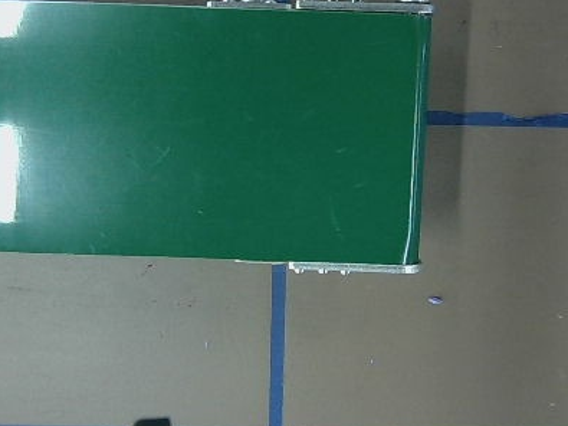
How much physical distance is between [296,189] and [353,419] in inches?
7.95

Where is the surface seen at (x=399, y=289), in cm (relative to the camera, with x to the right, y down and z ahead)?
(8.3, 5.5, 47.9)

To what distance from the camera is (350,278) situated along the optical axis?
0.479 meters

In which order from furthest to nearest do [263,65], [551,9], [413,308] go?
[413,308]
[551,9]
[263,65]

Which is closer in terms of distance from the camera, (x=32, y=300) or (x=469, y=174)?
(x=469, y=174)

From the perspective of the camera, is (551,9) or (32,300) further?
(32,300)

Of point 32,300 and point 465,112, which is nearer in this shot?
point 465,112

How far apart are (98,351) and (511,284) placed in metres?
0.304

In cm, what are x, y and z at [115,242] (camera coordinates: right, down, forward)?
(-10.1, 1.8, 40.9)

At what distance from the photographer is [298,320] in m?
0.487

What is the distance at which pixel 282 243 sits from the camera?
40.2 centimetres

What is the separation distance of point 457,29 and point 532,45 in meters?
0.053

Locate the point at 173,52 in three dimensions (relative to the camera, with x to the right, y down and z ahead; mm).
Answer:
(-64, -93, 387)

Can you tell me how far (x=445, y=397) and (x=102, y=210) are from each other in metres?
0.281

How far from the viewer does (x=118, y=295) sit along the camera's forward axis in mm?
490

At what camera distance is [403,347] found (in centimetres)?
48.8

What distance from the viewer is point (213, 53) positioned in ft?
1.264

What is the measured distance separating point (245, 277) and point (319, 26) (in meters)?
0.192

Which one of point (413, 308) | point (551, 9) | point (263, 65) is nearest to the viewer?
point (263, 65)

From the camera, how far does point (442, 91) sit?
1.474 ft

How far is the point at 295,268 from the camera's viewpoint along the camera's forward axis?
406 millimetres

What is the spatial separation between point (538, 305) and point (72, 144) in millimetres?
337

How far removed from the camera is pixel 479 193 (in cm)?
46.2
